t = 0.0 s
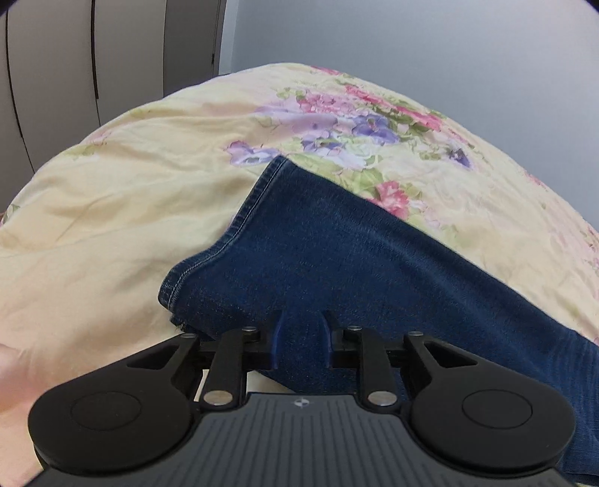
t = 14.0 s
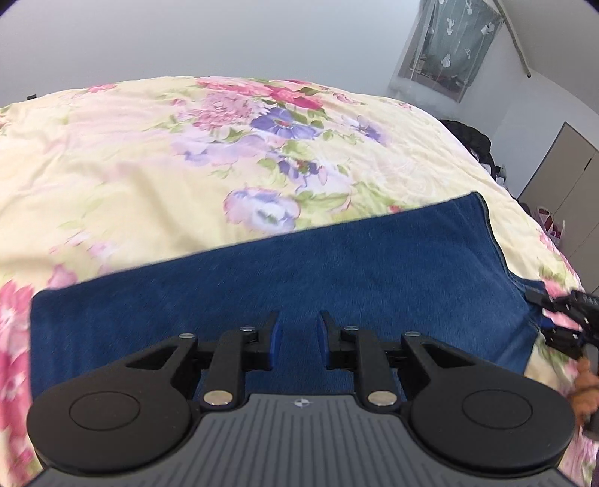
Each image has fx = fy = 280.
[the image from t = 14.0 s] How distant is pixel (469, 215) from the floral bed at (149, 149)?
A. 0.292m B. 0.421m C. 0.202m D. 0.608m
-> B
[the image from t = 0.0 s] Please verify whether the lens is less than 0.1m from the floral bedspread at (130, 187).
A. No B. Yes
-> A
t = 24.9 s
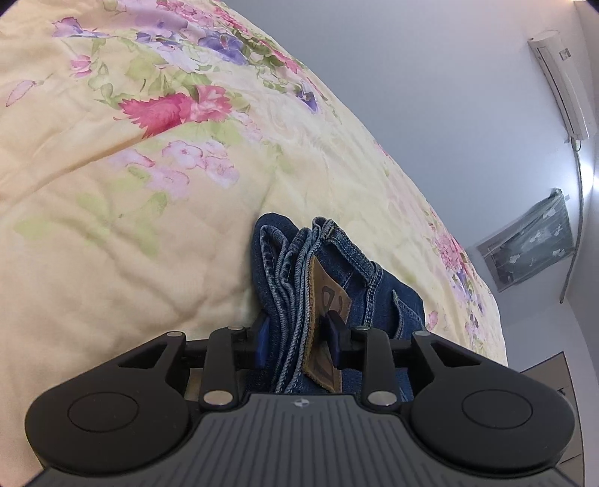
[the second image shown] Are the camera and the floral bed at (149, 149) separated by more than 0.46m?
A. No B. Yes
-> A
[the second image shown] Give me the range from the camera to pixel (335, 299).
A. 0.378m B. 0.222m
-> B
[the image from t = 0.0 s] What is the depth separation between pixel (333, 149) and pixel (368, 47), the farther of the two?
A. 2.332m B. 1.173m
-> B
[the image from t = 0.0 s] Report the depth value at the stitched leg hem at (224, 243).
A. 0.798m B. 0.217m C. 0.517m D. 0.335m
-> B
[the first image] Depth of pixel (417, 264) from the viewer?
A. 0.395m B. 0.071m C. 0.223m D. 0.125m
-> C
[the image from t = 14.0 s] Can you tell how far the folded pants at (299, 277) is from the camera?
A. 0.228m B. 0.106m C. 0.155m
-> A
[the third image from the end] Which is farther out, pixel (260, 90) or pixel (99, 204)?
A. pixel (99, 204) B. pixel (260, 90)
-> B
